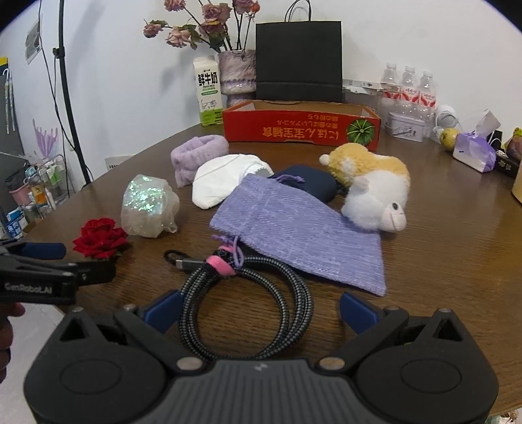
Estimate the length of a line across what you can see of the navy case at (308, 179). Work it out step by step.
Physical size ≈ 6.6 cm
Edge pixels: (285, 169), (336, 192)
Apparent size = sqrt((336 - 285)^2 + (192 - 169)^2) = 56 px
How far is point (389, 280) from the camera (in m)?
0.178
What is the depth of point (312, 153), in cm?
42.4
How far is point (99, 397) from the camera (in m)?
0.036
